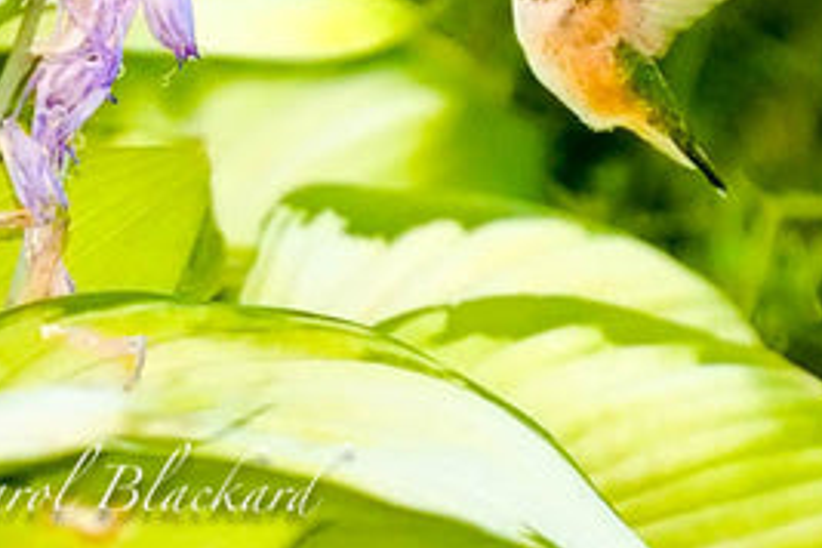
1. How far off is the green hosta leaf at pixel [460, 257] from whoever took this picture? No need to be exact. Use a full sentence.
The z-distance from the camera to the green hosta leaf at pixel [460, 257] is 76 cm.
